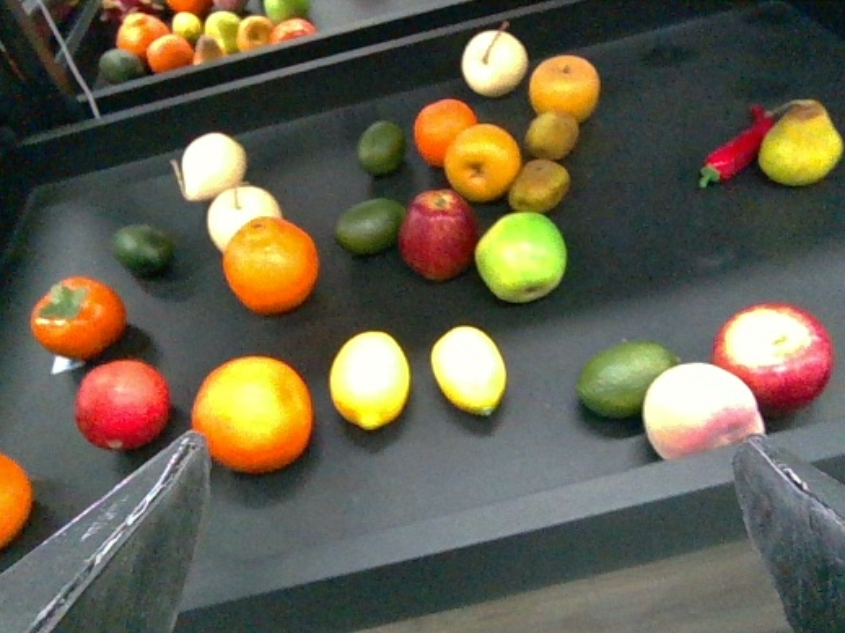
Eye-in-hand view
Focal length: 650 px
Prompt: Is the straight-line distance from the robot's fingertips to the lime near column 626, row 379 more than 20 cm?
Options: Yes | No
Response: Yes

Prompt: Quick check: is the gripper on the right side of the orange near column 253, row 415?
Options: Yes | No
Response: Yes

Prompt: Would the fingertips undershoot the orange near column 253, row 415 if the gripper advanced 25 cm?
Options: No | Yes
Response: Yes

